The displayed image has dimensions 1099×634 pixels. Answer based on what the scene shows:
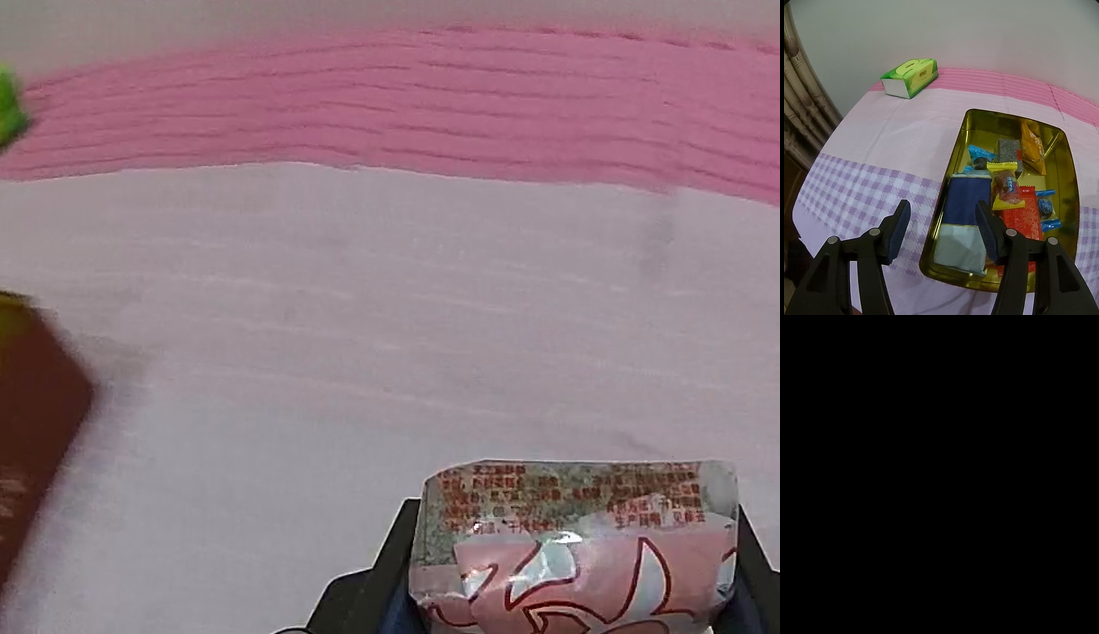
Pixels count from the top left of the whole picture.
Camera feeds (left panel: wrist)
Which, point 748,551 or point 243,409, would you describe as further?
point 243,409

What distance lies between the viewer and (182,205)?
333 millimetres

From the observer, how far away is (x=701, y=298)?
0.697 feet

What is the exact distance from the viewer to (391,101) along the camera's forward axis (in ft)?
1.157

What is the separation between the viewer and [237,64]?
0.441 metres

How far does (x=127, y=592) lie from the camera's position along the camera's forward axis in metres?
0.192

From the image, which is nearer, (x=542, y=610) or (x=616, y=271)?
(x=542, y=610)

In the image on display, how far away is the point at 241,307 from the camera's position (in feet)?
0.876

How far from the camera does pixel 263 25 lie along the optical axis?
0.455m

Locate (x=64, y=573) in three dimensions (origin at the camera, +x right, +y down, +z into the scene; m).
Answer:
(-0.120, 0.084, 0.203)

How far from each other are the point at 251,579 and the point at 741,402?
0.520 ft

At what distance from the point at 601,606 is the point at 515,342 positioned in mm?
139

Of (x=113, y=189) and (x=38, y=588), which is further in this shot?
(x=113, y=189)

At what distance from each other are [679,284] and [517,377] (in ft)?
0.226

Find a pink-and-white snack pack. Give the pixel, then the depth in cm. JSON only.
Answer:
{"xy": [577, 555], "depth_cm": 8.8}

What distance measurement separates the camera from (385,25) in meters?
0.420

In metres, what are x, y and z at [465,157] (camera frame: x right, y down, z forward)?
(0.033, -0.073, 0.301)

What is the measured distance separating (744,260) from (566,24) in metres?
0.219
